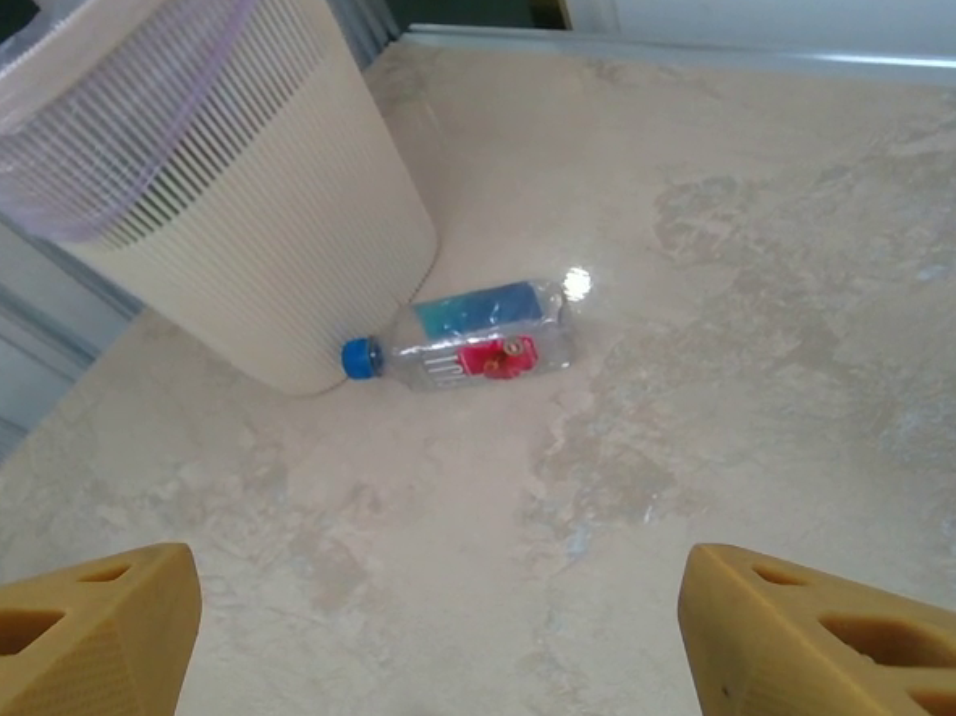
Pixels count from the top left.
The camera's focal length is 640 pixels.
Query: is the blue-capped bottle at (471, 340) on the gripper's right side
(yes/no)
Result: Yes
